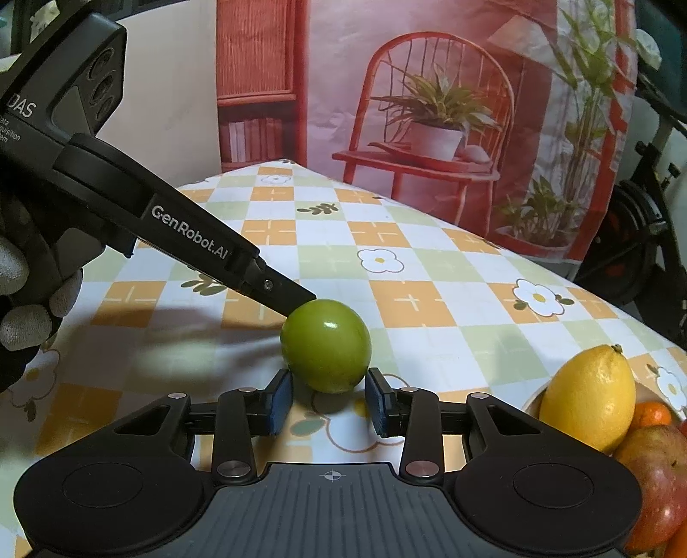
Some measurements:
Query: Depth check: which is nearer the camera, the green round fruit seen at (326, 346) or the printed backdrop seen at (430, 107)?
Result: The green round fruit
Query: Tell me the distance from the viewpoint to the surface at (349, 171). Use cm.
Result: 73.7 cm
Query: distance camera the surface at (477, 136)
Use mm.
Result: 671 mm
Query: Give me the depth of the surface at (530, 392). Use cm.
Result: 16.9 cm
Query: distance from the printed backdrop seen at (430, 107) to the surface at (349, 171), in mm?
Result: 257 mm
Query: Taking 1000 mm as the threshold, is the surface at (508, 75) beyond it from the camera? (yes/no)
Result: No
